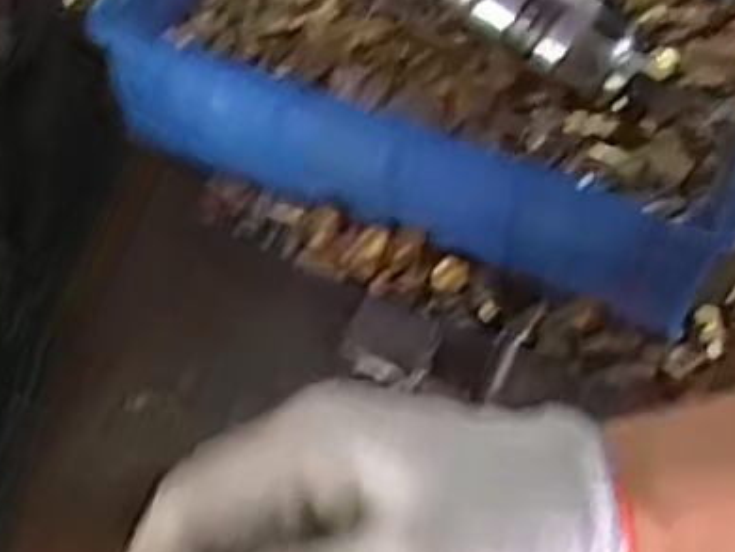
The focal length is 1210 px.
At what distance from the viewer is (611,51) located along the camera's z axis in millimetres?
515

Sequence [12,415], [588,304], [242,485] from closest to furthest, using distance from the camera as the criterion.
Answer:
[242,485]
[12,415]
[588,304]

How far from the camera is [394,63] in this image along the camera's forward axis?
570 mm

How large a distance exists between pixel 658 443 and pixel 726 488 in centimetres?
2.4

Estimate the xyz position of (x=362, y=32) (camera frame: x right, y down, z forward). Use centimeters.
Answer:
(-0.2, -11.5, 56.4)

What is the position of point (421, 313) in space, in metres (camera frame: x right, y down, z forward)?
(0.024, 0.016, 0.531)

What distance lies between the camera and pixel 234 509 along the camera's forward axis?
0.34 meters

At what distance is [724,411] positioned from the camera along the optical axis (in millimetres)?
396

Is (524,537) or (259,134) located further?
(259,134)

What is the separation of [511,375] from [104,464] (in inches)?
6.49

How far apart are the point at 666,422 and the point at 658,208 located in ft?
0.43

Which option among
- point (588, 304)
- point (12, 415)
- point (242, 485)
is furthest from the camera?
point (588, 304)

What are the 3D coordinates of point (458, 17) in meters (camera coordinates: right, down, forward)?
(0.041, -0.117, 0.539)

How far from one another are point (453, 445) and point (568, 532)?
4.1 cm

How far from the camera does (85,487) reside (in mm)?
461

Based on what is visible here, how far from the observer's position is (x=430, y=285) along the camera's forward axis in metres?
0.53

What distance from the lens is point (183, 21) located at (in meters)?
0.55

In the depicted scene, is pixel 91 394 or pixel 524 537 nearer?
pixel 524 537

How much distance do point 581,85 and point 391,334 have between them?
0.14 metres

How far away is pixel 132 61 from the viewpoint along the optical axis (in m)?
0.52

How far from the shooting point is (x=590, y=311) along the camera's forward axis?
1.683 feet

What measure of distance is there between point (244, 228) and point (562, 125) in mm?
152
